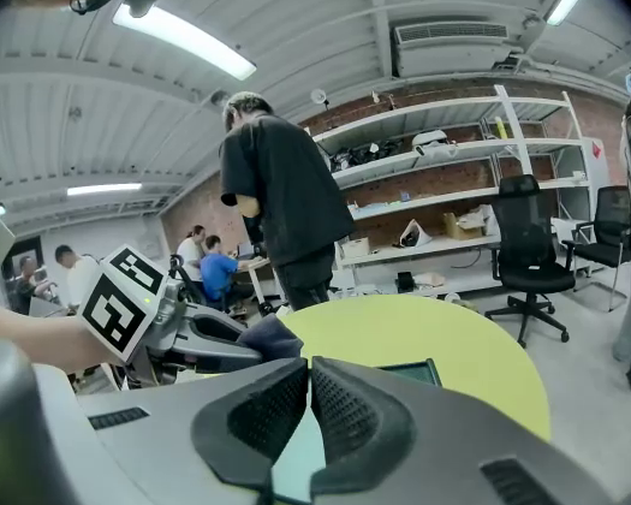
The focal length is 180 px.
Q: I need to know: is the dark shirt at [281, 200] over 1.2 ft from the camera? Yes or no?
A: Yes
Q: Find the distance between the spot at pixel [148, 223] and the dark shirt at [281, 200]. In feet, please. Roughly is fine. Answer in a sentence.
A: A straight line from the spot at pixel [148, 223] to the dark shirt at [281, 200] would be 17 ft long.
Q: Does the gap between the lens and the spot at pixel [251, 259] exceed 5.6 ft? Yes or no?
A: Yes
